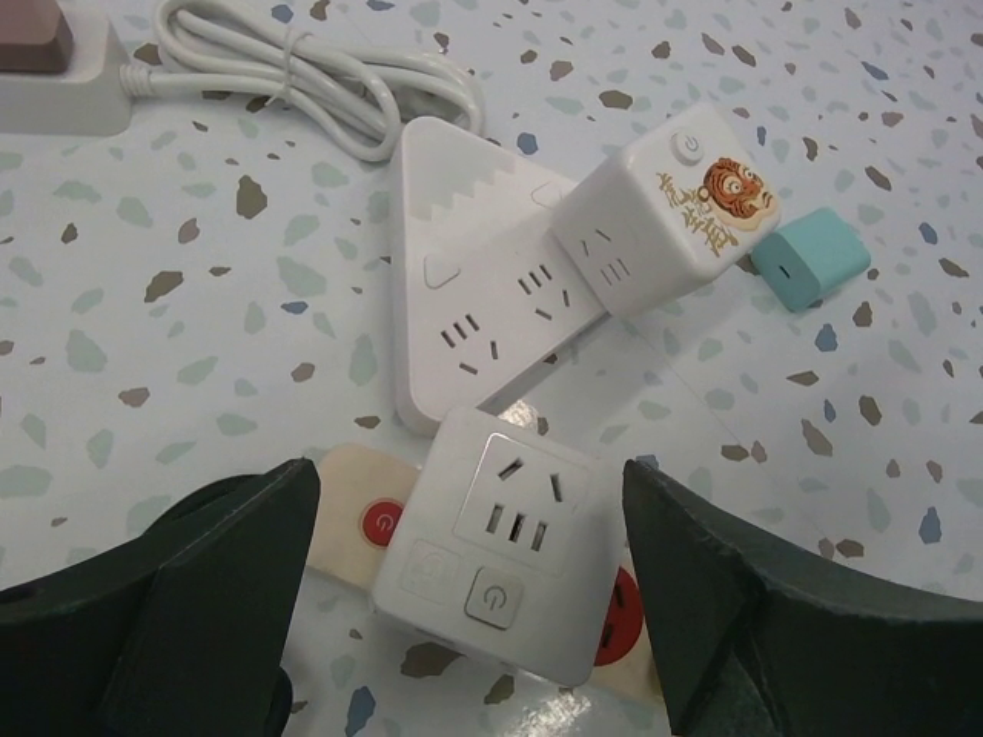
[request] Someone told to hand over the left one of the white square adapter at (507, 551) and the small teal block at (817, 252), as seen in this photo, gives the white square adapter. Was that wrong?
[reply] no
[request] Looking from the camera, on which side of the white square adapter would you find the small teal block at (817, 252), left or right?
[reply] right
[request] If the robot must leave behind whichever item appears nearer the top of the photo, which of the white triangular power strip or the white square adapter does it take?
[reply] the white square adapter
[request] If two balls were rolled at equal speed straight from the camera, one to the white square adapter and one to the white triangular power strip, which object would be hit first, the white square adapter or the white triangular power strip?
[reply] the white square adapter
